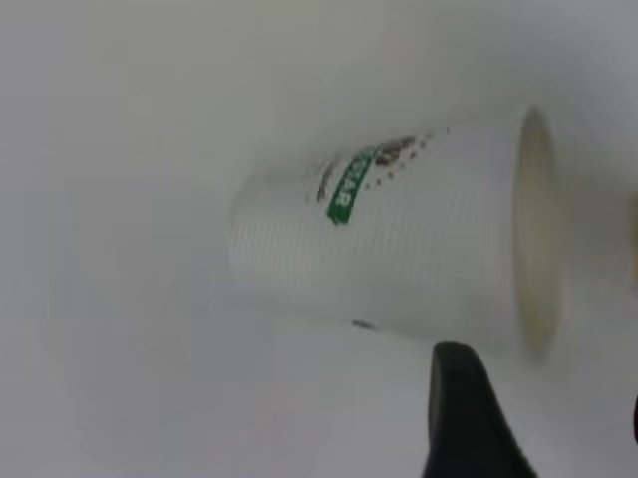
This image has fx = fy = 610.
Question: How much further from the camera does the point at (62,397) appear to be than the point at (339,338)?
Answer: 2.9 inches

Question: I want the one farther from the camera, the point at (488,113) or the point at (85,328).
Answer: the point at (85,328)

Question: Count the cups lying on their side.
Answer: There is one cup lying on its side.

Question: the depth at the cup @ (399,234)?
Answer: 7.8 inches

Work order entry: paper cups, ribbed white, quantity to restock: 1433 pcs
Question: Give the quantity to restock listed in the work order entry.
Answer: 1433 pcs

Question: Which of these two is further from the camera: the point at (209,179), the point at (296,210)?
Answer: the point at (209,179)

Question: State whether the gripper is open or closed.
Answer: It looks open.

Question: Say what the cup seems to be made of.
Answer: The cup seems to be made of paper or cardboard.

